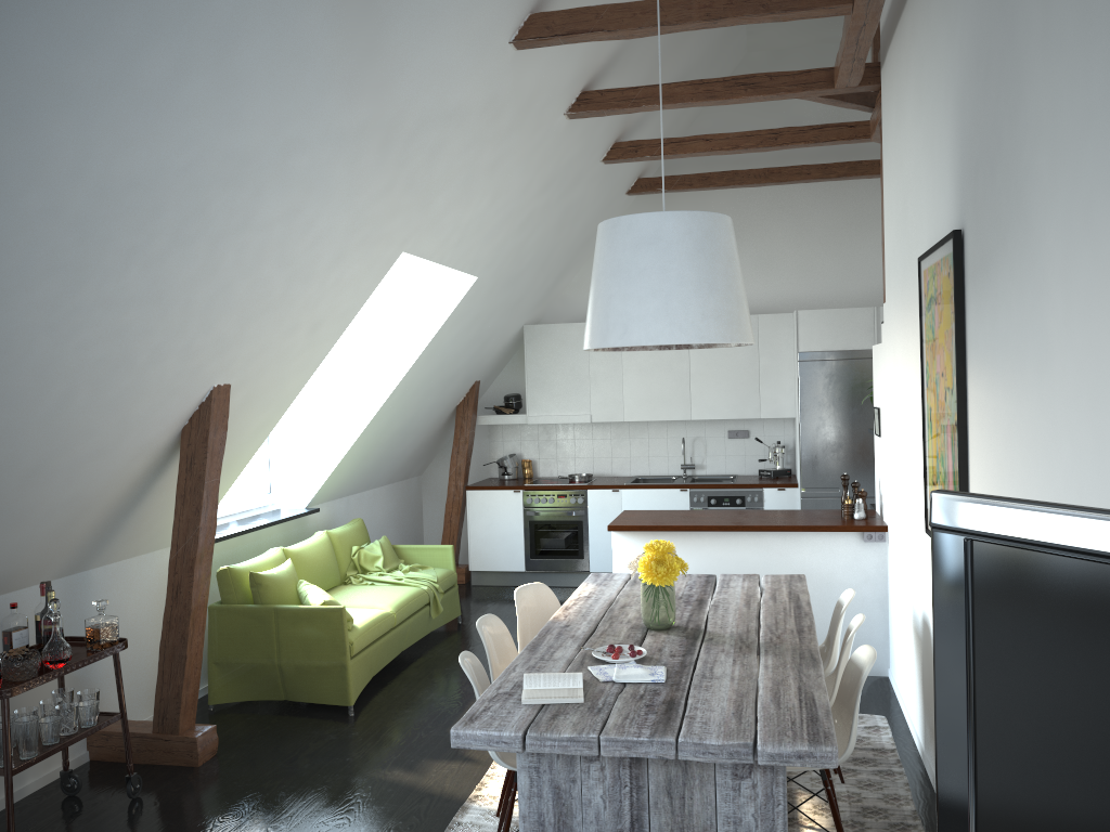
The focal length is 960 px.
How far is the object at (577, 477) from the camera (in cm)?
886.9
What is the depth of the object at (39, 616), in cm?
425.5
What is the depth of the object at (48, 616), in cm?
414.4
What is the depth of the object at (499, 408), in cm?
914.8
